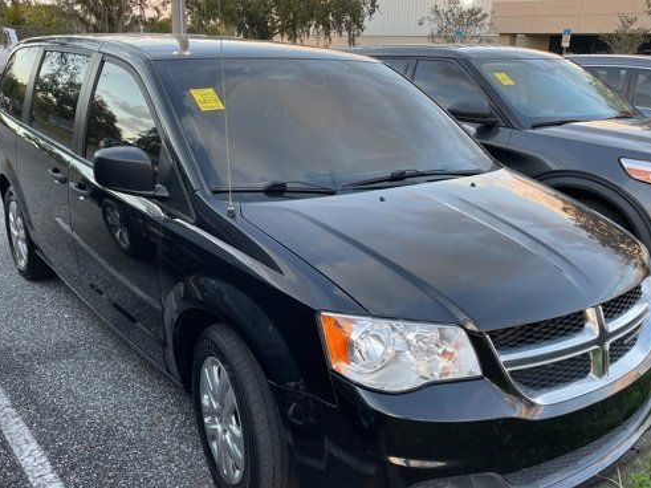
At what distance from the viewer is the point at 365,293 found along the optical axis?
6.76 ft

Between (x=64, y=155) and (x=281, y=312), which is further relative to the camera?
(x=64, y=155)

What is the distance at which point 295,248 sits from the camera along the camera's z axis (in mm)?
2256

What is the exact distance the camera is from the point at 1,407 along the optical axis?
10.7 ft

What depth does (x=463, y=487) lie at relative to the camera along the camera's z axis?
6.57 ft

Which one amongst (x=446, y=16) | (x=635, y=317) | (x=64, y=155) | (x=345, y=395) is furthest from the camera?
(x=446, y=16)

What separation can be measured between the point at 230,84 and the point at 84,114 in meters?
1.00

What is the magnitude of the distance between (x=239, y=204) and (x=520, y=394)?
1.24m

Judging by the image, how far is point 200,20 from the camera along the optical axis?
33.6 metres

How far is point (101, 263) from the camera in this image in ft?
11.2

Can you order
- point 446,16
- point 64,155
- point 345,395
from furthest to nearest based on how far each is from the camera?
point 446,16 > point 64,155 > point 345,395

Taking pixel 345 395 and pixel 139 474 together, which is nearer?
pixel 345 395

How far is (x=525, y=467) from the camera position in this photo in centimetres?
207

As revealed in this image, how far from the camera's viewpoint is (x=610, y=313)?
236 cm

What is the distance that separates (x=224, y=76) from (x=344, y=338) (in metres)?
1.64

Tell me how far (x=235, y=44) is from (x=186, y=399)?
1.92m

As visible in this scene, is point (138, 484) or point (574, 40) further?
point (574, 40)

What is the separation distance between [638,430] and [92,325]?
3.24 meters

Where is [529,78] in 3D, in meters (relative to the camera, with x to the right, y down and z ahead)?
(1.70, -1.38, 5.50)

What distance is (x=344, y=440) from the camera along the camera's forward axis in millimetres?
1978

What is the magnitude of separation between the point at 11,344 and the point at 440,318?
9.89 feet

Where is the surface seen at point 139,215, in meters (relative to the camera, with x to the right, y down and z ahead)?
(-0.85, -0.13, 2.96)

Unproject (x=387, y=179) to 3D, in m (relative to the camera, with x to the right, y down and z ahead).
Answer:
(0.28, -0.29, 2.96)
